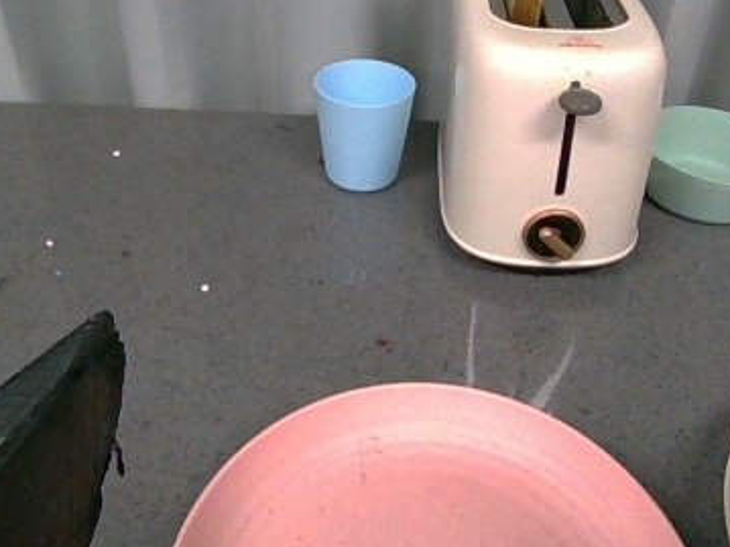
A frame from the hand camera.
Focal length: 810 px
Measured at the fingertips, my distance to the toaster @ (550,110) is 15.7 inches.
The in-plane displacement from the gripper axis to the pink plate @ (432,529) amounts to 0.6 inches to the right and 10.9 inches down.
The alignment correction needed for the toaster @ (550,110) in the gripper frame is 3.6 inches to the right and 5.5 inches down.
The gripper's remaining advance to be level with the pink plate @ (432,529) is 6.9 inches.
